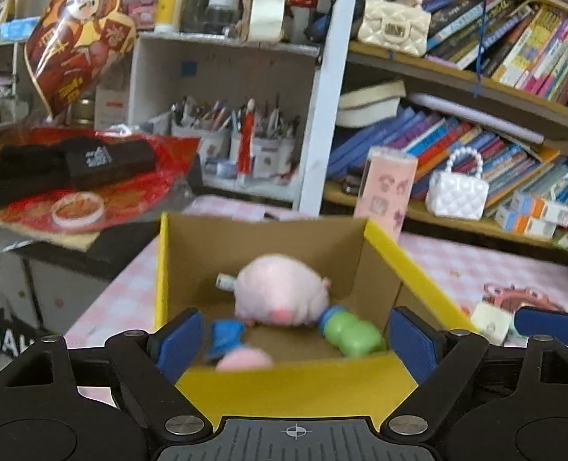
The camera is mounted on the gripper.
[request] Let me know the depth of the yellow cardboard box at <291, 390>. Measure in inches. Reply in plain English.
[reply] The depth of the yellow cardboard box at <291, 390> is 8.7in.
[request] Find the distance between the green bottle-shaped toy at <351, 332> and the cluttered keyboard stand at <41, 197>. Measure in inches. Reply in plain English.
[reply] From the green bottle-shaped toy at <351, 332> to the cluttered keyboard stand at <41, 197> it is 20.5in.
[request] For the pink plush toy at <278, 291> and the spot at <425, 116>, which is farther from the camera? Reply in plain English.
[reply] From the camera's viewpoint, the farther of the pink plush toy at <278, 291> and the spot at <425, 116> is the spot at <425, 116>.
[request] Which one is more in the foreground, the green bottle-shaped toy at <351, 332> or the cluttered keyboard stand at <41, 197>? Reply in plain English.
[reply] Checking the green bottle-shaped toy at <351, 332> against the cluttered keyboard stand at <41, 197>, the one with less depth is the green bottle-shaped toy.
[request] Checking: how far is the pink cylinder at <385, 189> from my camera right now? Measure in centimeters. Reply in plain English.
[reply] The estimated depth of the pink cylinder at <385, 189> from the camera is 57.4cm.
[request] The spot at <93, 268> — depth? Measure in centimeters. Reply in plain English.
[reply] From the lens, the spot at <93, 268> is about 47.7cm away.
